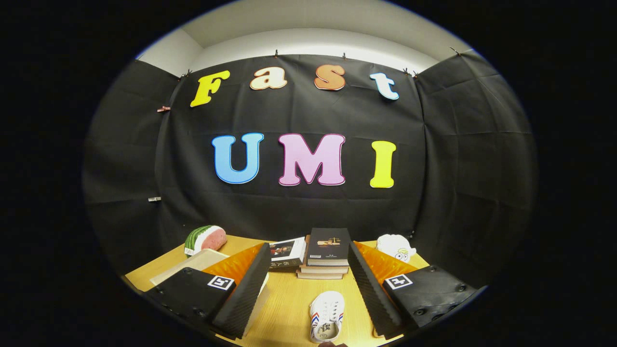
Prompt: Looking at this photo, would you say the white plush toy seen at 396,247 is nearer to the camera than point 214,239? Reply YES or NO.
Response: YES

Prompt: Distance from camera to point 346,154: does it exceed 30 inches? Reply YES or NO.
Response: YES

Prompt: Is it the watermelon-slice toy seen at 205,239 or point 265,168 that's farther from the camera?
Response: point 265,168

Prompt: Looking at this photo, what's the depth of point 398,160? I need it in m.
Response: approximately 0.926 meters

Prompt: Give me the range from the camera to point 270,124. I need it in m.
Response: approximately 0.861 meters

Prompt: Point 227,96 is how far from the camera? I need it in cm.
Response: approximately 82.0 centimeters

